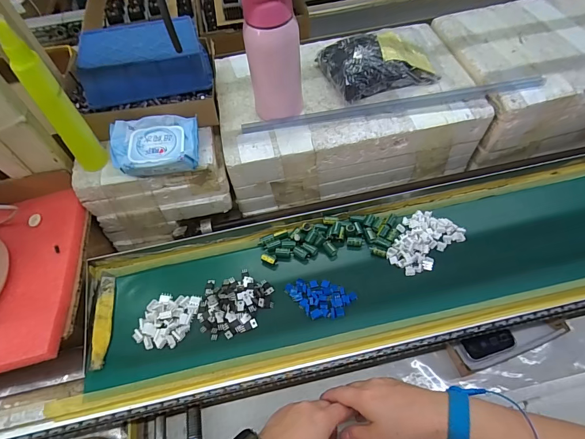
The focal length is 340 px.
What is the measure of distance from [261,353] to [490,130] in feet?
1.713

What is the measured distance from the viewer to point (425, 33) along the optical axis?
2.159ft

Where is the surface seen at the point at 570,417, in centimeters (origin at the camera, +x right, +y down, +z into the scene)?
(37.0, 26.4, 45.9)

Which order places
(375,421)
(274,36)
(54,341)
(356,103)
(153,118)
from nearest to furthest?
(375,421) → (54,341) → (274,36) → (153,118) → (356,103)

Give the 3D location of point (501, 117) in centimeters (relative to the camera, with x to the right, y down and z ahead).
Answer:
(34.3, -16.8, 56.7)

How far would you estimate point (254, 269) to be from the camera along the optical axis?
1.614 ft

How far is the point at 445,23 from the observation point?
66.3cm

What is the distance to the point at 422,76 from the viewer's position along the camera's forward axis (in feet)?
1.909

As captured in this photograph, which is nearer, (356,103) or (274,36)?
(274,36)

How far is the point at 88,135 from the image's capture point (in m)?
0.488

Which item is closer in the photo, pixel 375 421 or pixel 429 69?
pixel 375 421

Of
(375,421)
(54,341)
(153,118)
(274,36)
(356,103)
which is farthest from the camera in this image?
(356,103)

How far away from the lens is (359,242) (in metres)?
0.491

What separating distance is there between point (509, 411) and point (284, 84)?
0.490 metres

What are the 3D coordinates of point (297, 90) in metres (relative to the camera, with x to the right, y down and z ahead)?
(0.008, -0.204, 0.548)

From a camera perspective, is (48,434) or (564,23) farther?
(564,23)

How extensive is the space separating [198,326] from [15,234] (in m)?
0.324

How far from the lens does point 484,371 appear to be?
1.631 ft

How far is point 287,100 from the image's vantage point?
0.550 m

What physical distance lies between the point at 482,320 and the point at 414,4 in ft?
2.559

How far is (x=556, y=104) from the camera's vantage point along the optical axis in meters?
0.553

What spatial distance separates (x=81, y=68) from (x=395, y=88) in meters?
0.486

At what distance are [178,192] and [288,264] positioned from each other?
0.701 ft
